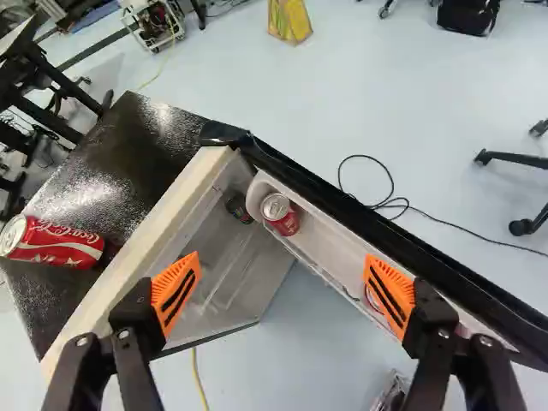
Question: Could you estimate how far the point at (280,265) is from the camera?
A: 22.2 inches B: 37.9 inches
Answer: B

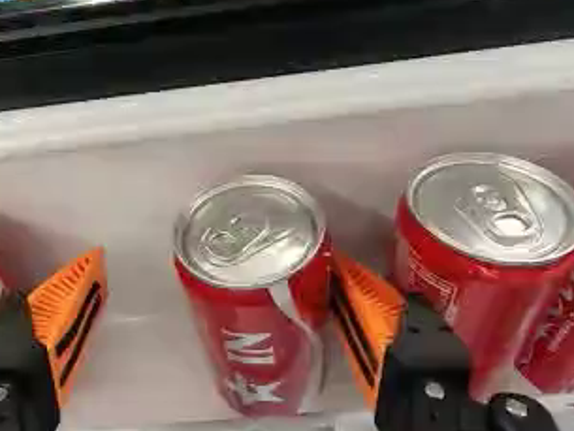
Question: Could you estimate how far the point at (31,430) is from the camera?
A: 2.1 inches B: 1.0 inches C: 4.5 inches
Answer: C

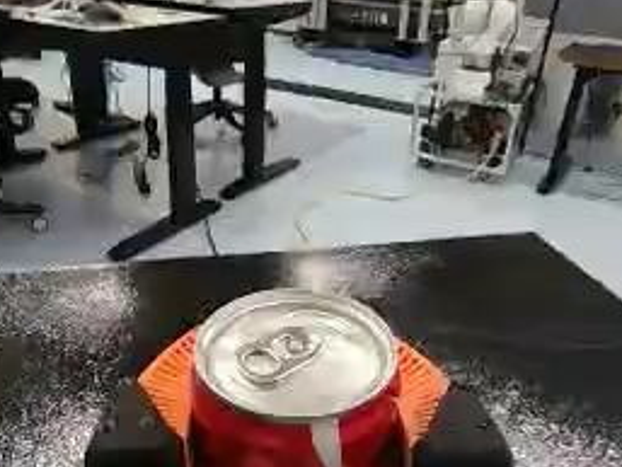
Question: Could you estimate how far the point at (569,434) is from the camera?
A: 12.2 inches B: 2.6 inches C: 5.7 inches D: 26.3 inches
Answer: A

